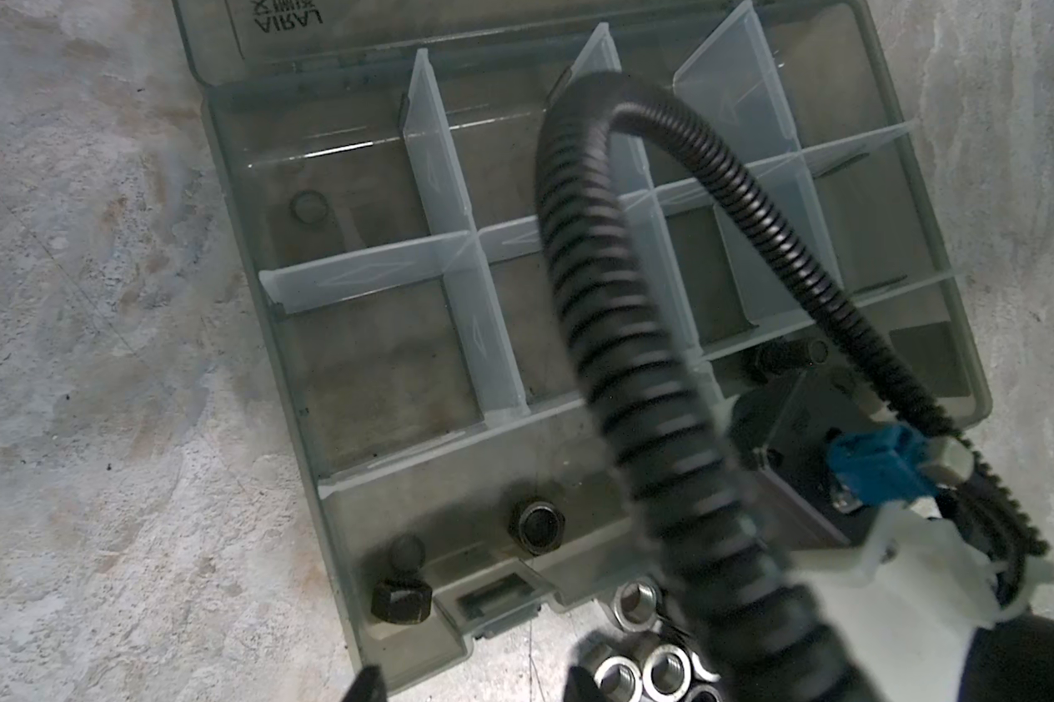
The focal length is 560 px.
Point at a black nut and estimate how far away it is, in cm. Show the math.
Position in the image: (540, 529)
Opposite edges: (517, 501), (556, 548)
Apparent span = √((556 − 517)² + (548 − 501)²) = 61 px
True span ≈ 2.5 cm
Distance = focal length × true span / apparent span = 560 × 2.5 / 61 = 23.0 cm
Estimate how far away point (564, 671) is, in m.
0.245
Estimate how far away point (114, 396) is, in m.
0.213
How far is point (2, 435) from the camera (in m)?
0.203
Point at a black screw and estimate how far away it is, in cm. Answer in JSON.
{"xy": [403, 602], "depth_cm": 20.9}
